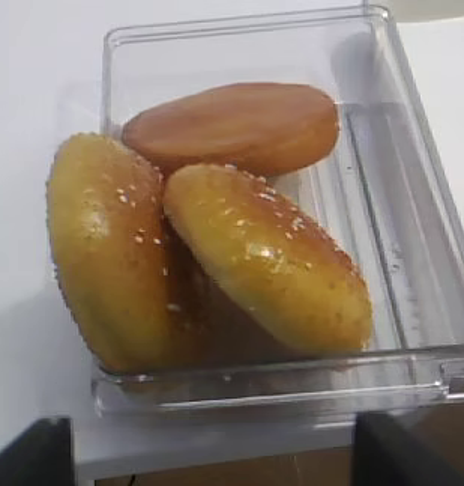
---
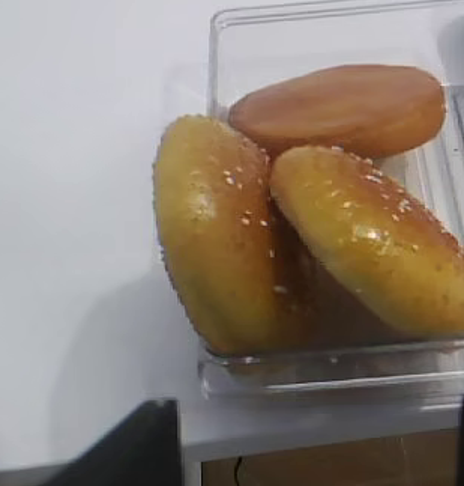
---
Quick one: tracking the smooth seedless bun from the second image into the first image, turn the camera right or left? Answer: Left
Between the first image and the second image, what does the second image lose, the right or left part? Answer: Right
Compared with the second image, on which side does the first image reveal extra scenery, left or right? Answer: Right
